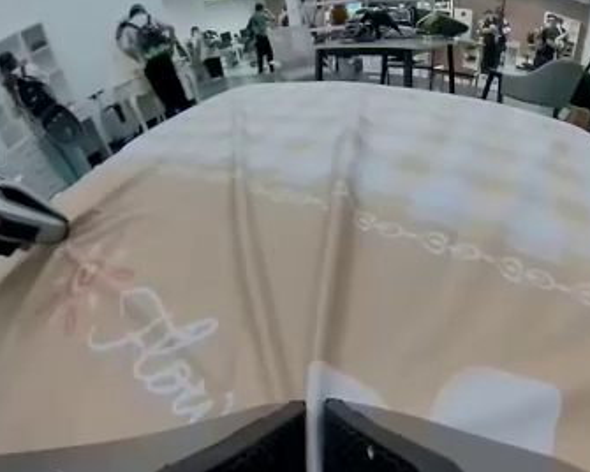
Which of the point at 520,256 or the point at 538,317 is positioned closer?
the point at 538,317

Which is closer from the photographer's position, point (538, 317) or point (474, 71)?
point (538, 317)

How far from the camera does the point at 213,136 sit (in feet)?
1.246

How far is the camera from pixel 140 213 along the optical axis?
0.863 ft

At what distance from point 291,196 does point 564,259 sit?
0.686 feet

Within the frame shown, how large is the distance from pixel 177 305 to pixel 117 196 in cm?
22.9

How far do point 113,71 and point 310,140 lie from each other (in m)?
4.055

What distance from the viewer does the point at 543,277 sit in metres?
0.119

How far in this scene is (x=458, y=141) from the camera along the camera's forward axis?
253mm

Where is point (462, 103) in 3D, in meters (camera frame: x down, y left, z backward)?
(-0.213, -0.249, -0.348)

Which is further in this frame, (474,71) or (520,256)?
(474,71)

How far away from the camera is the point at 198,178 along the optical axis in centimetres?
28.9

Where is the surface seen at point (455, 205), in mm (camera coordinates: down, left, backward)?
(-26, -119, -180)

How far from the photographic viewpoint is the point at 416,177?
21.5 cm

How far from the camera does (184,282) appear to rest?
179 millimetres

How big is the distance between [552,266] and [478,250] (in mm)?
51

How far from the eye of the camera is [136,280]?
19.2 cm

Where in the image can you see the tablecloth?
(319, 337)
